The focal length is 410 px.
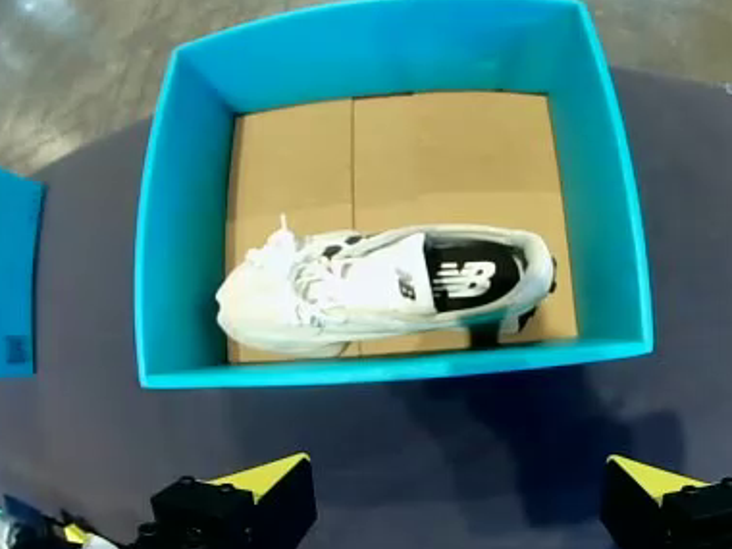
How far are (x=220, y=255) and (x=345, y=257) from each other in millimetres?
182

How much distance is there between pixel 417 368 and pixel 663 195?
346 mm

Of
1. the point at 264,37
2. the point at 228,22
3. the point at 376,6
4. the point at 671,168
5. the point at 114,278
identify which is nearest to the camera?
the point at 376,6

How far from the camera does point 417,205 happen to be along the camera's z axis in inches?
15.52

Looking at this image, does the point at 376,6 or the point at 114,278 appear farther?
the point at 114,278

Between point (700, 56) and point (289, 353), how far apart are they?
6.377 feet

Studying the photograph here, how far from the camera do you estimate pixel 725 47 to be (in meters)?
1.104

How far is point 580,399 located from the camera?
34.1 centimetres

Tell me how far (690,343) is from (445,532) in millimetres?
333

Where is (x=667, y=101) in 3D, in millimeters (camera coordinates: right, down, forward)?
(351, -231, 365)

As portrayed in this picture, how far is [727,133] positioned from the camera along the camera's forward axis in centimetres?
34.5

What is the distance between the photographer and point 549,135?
14.93 inches

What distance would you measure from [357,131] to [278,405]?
292 mm

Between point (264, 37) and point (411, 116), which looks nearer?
point (264, 37)

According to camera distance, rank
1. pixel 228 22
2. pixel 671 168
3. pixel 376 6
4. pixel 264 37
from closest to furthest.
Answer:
pixel 376 6 → pixel 264 37 → pixel 671 168 → pixel 228 22

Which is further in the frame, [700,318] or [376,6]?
[700,318]

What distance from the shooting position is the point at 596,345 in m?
0.223

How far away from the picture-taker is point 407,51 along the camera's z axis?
345 millimetres

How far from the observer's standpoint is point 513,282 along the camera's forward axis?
1.027 feet

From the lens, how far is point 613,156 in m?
0.245

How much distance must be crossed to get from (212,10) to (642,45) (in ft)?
6.246

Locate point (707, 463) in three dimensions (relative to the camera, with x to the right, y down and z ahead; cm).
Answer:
(37.5, 21.1, 29.7)

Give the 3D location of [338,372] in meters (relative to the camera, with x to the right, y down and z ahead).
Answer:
(-0.018, 0.060, 0.246)
